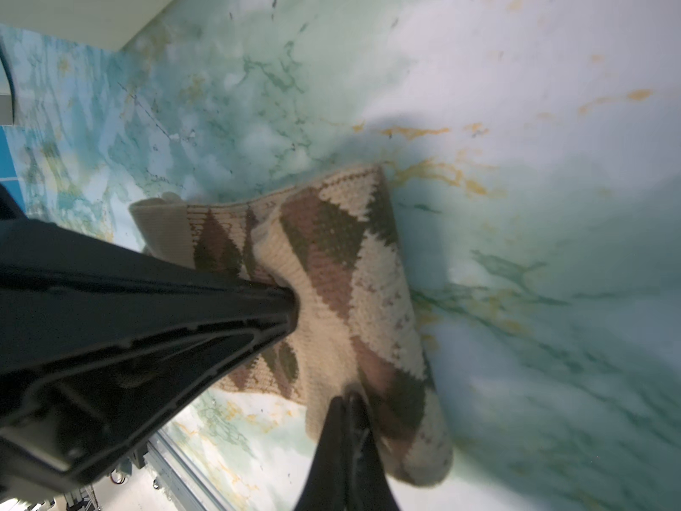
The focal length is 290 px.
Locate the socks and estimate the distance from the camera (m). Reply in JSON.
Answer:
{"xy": [352, 265], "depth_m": 0.071}

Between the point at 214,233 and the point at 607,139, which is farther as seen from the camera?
the point at 214,233

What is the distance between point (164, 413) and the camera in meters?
0.096

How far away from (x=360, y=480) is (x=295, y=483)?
0.389 feet

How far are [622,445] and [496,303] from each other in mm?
39

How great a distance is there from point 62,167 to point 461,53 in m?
0.364

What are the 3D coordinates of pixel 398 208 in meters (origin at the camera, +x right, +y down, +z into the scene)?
(0.017, -0.013, 0.085)

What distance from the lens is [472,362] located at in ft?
0.272

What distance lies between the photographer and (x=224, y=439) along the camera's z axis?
194 millimetres

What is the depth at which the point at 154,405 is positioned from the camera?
0.092 metres

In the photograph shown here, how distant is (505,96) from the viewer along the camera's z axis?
64mm

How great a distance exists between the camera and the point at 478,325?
0.260 ft

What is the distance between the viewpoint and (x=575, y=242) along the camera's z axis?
0.206 feet

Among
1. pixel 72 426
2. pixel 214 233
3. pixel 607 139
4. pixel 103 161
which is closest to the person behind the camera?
pixel 607 139

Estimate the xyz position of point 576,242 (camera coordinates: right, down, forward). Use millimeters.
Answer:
(52, -3, 63)

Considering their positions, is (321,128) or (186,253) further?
(186,253)

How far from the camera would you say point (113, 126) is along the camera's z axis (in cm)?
18.8

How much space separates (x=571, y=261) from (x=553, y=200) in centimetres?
1.4
